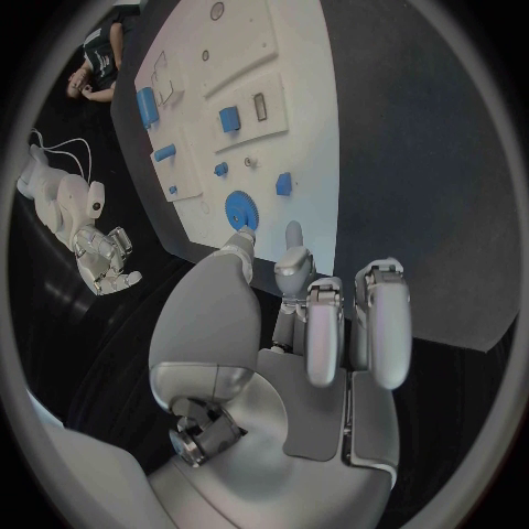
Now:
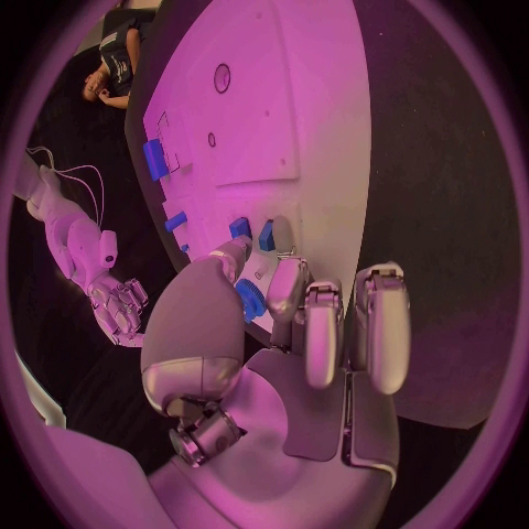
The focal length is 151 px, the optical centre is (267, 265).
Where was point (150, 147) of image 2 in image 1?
[143, 94]
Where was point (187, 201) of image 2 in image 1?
[177, 132]
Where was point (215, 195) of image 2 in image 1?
[205, 106]
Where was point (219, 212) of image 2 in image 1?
[209, 120]
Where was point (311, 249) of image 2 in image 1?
[296, 110]
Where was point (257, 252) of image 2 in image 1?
[246, 141]
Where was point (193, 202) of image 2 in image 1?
[183, 129]
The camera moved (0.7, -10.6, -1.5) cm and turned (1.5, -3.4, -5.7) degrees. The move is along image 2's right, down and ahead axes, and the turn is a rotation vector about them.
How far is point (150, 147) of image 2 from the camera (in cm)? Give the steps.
Same point in image 1: (143, 94)
Lens distortion: too large to triangulate
Depth by eye ~ 17.6 cm
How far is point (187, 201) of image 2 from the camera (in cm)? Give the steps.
Same point in image 1: (177, 132)
Lens distortion: too large to triangulate
Depth by eye ~ 22.0 cm
